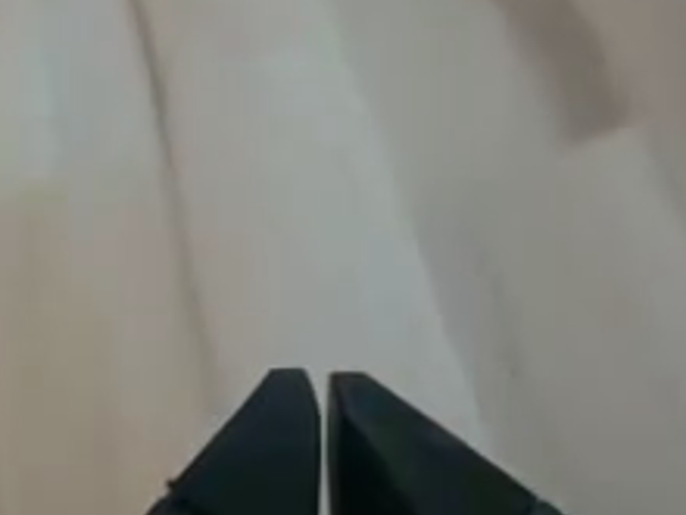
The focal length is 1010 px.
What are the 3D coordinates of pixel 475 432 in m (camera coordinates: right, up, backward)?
(0.023, -0.032, -0.188)

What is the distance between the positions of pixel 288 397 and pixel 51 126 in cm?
15.1

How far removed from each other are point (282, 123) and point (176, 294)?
0.142ft

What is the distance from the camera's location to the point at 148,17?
232mm

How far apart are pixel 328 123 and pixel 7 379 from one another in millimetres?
87

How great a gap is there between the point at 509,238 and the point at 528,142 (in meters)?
0.021

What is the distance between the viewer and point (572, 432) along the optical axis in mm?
185

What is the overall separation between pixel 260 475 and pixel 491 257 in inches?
5.02

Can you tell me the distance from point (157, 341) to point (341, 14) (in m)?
0.082

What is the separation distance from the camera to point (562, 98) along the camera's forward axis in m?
0.207

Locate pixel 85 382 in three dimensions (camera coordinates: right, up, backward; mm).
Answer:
(-53, -26, -204)

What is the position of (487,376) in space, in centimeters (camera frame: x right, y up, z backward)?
(2.6, -2.2, -19.1)

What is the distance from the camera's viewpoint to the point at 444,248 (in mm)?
201

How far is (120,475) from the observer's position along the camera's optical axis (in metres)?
0.196

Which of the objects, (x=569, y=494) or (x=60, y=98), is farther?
(x=60, y=98)

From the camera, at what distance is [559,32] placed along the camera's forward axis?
21.2cm

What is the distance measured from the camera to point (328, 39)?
0.221 meters

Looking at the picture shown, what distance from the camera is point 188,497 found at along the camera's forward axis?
73 mm

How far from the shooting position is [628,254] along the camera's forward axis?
194mm
